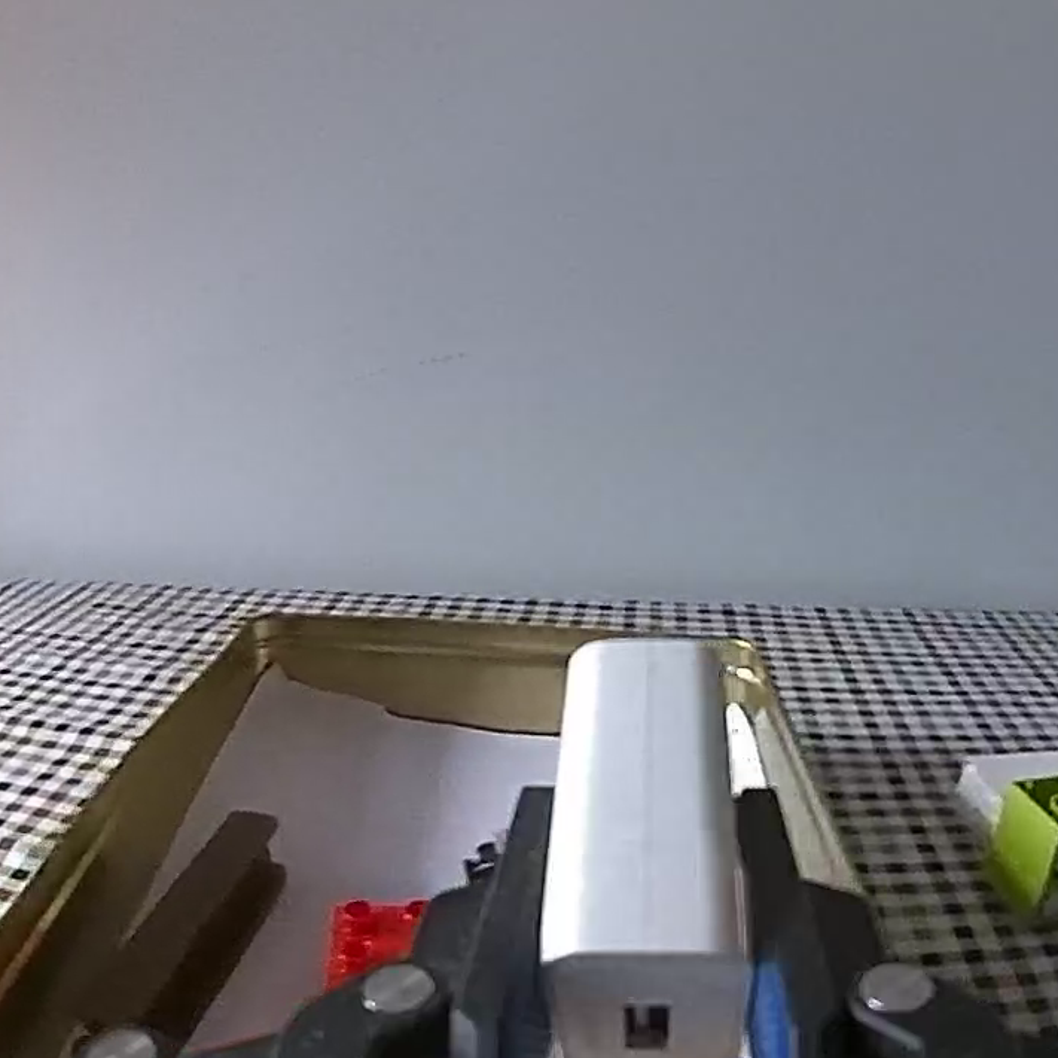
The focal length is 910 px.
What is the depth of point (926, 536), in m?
0.539
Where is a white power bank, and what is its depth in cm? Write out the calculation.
Location: (643, 832)
Edges: (548, 862), (740, 862)
Span in pixels = 740 - 548 = 192 px
Physical span ≈ 2.0 cm
Depth = focal length × physical span / span in pixels = 910 × 2.0 / 192 = 9.5 cm
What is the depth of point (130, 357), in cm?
47.1
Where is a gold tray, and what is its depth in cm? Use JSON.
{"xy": [76, 880], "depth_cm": 18.9}
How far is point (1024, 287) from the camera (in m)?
0.493
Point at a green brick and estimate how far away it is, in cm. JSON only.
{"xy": [1054, 832], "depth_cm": 24.4}
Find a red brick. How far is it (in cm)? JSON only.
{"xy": [371, 933], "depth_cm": 20.7}
